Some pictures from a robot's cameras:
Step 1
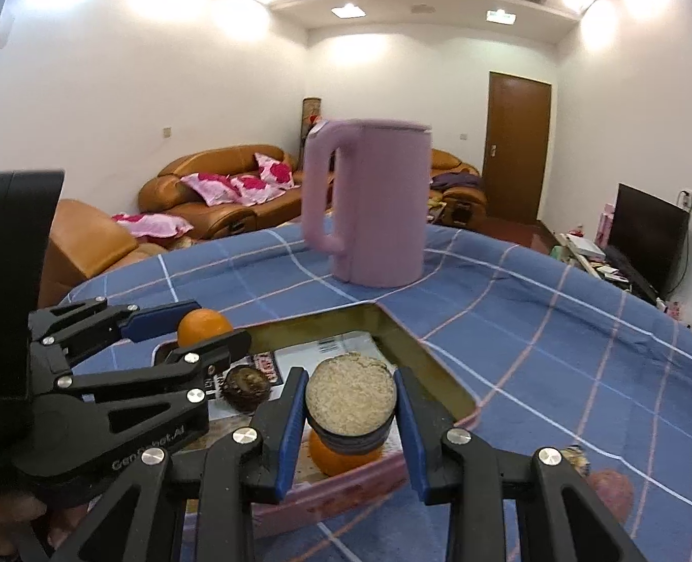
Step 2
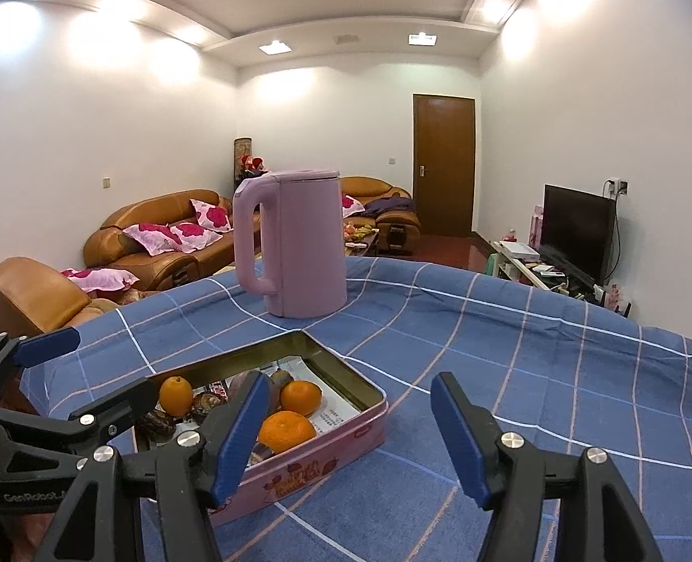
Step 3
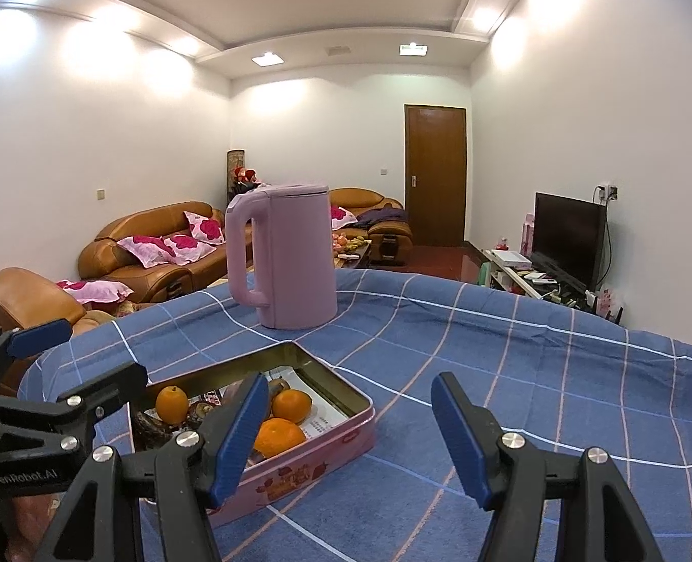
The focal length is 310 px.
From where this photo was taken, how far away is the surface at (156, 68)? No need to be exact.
8 feet
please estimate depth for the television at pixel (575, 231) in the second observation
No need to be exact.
5 feet
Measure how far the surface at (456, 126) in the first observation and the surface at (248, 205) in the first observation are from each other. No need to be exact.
10 feet
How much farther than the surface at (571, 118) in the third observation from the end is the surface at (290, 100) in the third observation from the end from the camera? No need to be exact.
4 feet
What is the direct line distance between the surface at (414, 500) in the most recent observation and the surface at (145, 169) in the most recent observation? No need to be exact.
11 feet
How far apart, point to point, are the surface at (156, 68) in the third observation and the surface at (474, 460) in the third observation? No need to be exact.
13 feet
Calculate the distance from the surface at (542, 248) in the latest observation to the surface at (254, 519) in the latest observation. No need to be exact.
7 feet
